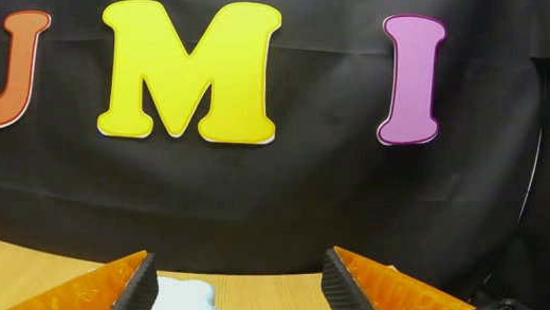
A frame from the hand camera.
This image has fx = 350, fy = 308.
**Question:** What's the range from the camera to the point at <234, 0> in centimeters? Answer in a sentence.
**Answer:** Measured from the camera, the point at <234, 0> is 53.0 centimetres away.

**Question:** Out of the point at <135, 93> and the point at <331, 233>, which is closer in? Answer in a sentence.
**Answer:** Comparing the point at <135, 93> and the point at <331, 233>, the smaller distance from the camera belongs to the point at <135, 93>.

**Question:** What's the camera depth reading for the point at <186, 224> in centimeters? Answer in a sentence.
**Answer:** Seen from the camera, the point at <186, 224> lies at a depth of 61.4 centimetres.

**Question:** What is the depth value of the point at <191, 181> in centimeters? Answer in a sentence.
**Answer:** From the viewpoint of this photo, the point at <191, 181> is 59.3 centimetres away.

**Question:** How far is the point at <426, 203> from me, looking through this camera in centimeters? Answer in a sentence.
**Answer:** The camera sees the point at <426, 203> at a depth of 68.3 centimetres.

